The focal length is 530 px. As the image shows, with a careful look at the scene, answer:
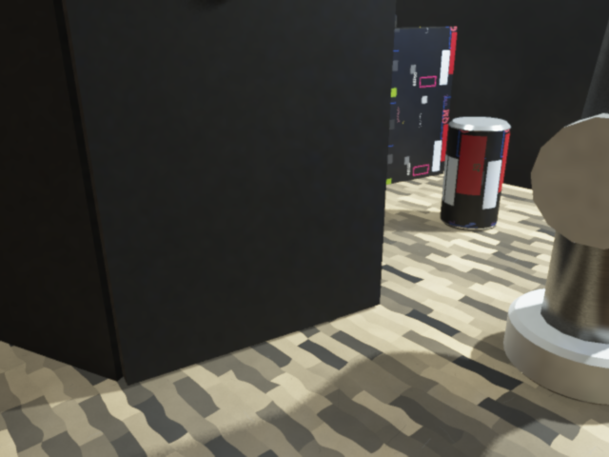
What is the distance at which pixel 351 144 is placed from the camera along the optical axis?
38.5 centimetres

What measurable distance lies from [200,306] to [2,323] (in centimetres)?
16.5

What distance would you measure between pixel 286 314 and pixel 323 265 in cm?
4.7

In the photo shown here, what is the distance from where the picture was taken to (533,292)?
1.335ft

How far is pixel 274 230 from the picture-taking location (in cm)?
37.5

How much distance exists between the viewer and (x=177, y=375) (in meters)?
0.369

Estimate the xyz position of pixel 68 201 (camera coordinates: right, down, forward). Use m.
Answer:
(-0.145, -0.017, 0.320)

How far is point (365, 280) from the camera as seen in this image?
0.437 meters

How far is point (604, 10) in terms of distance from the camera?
0.758m

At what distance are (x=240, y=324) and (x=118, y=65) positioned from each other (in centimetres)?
19.6

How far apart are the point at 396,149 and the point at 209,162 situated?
1.604ft

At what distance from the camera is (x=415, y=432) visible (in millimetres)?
318

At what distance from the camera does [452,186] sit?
607mm

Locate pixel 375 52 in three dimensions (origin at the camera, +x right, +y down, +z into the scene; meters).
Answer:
(0.050, -0.123, 0.371)

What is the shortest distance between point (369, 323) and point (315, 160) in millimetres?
146

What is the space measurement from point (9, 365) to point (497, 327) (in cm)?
37.4

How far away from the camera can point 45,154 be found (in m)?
0.315

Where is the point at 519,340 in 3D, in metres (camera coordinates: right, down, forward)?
(0.147, 0.077, 0.365)
